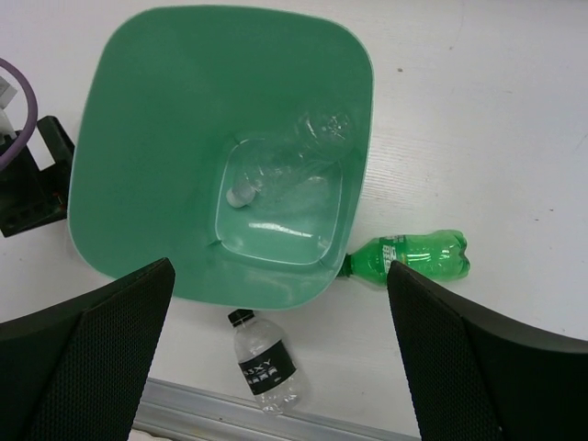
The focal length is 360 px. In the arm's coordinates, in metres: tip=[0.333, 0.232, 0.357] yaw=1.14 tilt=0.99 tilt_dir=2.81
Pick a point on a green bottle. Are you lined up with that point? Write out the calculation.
Green bottle: pixel (435, 254)
Going straight down, the gripper lands at: (325, 262)
Gap right in the picture ≈ 0.128 m
Gap up in the picture ≈ 0.009 m
Picture right, in the arm's axes = (cos(yaw), sin(yaw)) = (cos(1.14), sin(1.14)) = (0.418, 0.909)
Picture up, in the arm's axes = (-sin(yaw), cos(yaw)) = (-0.909, 0.418)
Move = gap right × picture right + gap up × picture up = 0.128 × (0.418, 0.909) + 0.009 × (-0.909, 0.418) = (0.045, 0.120) m
Target = tip + move = (0.333, 0.232) + (0.045, 0.120) = (0.378, 0.352) m
Length of the move = √(0.045² + 0.120²) = 0.128 m
Lined up (within 0.02 m)? 0.128 ≥ 0.02, so no
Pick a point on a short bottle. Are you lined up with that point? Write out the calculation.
Short bottle: pixel (268, 367)
Going straight down, the gripper lands at: (325, 262)
Gap right in the picture ≈ -0.066 m
Gap up in the picture ≈ -0.128 m
Picture right, in the arm's axes = (cos(yaw), sin(yaw)) = (cos(1.14), sin(1.14)) = (0.418, 0.909)
Picture up, in the arm's axes = (-sin(yaw), cos(yaw)) = (-0.909, 0.418)
Move = gap right × picture right + gap up × picture up = -0.066 × (0.418, 0.909) + (-0.128) × (-0.909, 0.418) = (0.089, -0.113) m
Target = tip + move = (0.333, 0.232) + (0.089, -0.113) = (0.422, 0.119) m
Length of the move = √(0.089² + (-0.113)²) = 0.144 m
Lined up (within 0.02 m)? 0.144 ≥ 0.02, so no
